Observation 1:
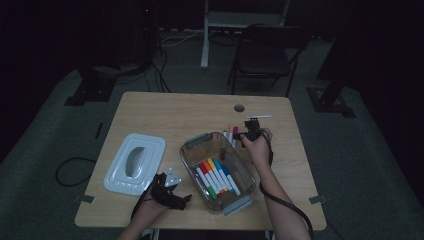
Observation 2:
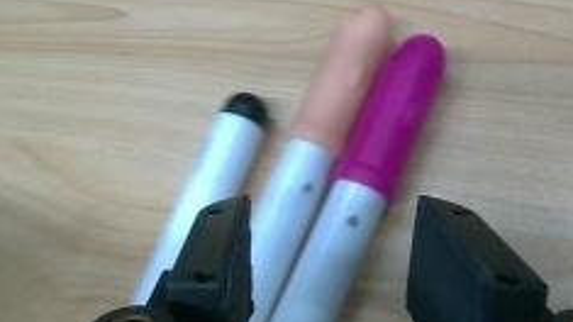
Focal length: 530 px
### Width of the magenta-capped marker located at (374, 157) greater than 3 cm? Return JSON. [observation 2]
{"result": false}

